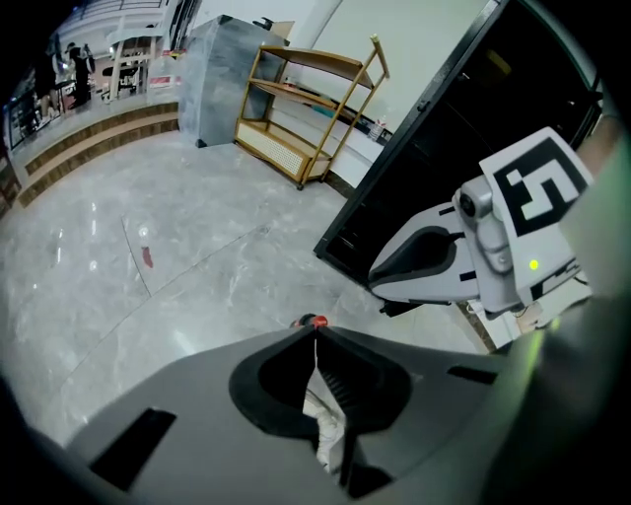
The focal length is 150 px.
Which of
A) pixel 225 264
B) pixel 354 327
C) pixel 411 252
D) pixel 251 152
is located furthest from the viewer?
pixel 251 152

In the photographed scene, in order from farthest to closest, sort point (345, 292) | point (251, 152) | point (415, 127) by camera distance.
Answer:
point (251, 152) > point (345, 292) > point (415, 127)

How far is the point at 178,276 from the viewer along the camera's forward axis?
0.34 metres

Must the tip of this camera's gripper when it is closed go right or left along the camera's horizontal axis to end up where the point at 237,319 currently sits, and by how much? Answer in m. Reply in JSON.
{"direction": "left", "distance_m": 0.219}

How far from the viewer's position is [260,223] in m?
0.57

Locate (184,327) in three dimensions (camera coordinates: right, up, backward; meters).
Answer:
(-0.332, -0.194, -0.284)

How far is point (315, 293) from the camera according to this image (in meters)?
0.51

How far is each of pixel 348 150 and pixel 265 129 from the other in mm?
703

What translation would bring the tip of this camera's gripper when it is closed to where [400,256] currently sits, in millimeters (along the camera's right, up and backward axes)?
(87, 48, -41)

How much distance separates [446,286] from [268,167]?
3.363 ft

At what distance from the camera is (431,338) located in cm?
61.4

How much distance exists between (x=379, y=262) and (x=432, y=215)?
7.7 cm

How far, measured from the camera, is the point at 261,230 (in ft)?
1.83

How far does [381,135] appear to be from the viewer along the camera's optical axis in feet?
2.65

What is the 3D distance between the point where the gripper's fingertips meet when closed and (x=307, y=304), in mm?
380

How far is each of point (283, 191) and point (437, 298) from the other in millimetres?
798

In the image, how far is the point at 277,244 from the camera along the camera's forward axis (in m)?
0.56

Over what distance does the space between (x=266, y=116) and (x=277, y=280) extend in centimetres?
125.4

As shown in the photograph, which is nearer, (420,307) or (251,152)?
(420,307)

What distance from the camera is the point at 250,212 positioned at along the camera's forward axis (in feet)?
1.92

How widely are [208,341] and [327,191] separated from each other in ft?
3.23

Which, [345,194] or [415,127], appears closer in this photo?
[415,127]

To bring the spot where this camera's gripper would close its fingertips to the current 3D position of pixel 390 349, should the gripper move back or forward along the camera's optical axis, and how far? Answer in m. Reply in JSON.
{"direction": "back", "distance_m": 0.049}

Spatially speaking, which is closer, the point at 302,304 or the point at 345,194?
the point at 302,304

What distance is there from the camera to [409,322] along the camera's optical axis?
613 millimetres

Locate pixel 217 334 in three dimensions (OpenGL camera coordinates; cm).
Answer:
(-25.0, -21.3, -31.4)

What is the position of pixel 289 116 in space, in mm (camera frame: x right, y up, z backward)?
(-185, 986, -855)
